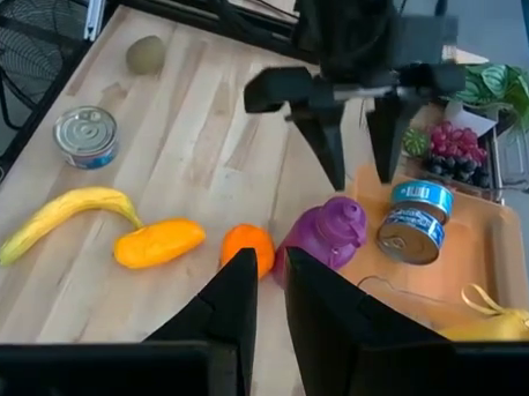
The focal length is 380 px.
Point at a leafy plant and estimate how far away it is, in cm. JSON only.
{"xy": [496, 90], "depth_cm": 58.9}
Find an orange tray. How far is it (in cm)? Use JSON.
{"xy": [481, 259], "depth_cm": 58.1}
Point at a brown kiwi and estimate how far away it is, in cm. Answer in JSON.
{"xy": [144, 54], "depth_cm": 61.4}
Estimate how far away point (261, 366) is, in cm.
46.2
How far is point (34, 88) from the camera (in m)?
1.36
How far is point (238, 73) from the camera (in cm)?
67.8
